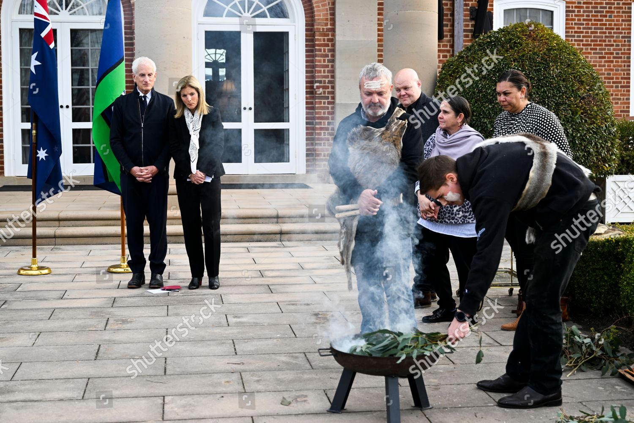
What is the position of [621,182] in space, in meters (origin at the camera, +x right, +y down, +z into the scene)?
(4.33, -0.42, 10.20)

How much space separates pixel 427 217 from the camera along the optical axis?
529 centimetres

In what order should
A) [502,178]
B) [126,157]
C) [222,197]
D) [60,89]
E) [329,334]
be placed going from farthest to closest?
[60,89] > [222,197] > [126,157] > [329,334] > [502,178]

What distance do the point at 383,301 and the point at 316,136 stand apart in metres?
9.15

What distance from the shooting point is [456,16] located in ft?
45.5

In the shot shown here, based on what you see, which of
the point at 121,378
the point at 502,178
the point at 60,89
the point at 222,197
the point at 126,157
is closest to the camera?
the point at 502,178

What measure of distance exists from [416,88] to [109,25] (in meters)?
3.52

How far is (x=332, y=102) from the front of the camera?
1354 cm

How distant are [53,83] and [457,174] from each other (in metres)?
5.34

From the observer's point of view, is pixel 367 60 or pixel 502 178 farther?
pixel 367 60

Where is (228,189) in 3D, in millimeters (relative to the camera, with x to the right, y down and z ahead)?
(-1530, -374, 12336)

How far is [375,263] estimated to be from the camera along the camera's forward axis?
4.65 metres

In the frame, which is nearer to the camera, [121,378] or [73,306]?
[121,378]

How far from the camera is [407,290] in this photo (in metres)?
4.64

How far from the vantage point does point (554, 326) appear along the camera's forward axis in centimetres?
388

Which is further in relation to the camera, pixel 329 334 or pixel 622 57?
pixel 622 57

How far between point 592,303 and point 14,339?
4.30 metres

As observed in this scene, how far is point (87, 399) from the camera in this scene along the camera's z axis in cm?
397

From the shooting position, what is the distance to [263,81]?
45.0 feet

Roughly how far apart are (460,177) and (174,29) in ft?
22.6

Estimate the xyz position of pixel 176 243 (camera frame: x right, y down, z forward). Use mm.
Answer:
(-1809, 406, 9258)

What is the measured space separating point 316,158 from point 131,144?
7230 mm

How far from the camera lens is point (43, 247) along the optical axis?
8.89m
